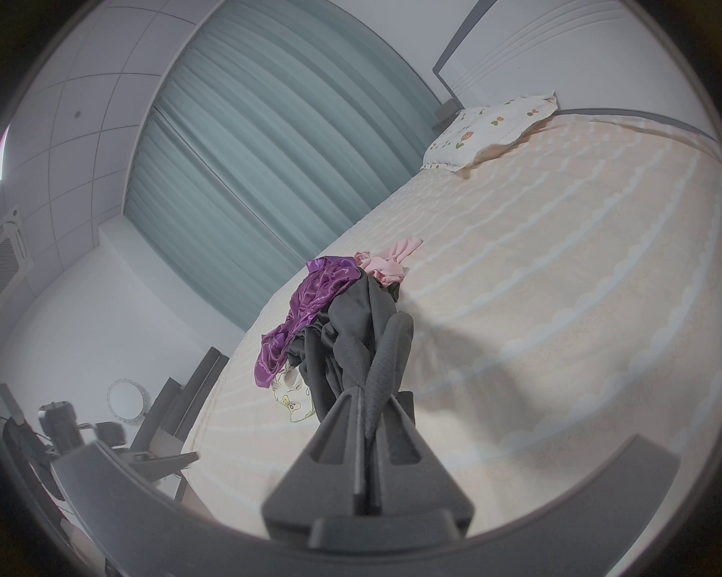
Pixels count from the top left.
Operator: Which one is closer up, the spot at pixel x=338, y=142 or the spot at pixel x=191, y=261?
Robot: I'd say the spot at pixel x=338, y=142.
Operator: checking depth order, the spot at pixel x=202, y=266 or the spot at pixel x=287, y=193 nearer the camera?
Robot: the spot at pixel x=287, y=193
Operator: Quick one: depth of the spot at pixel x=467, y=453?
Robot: Roughly 0.12 m from the viewpoint.
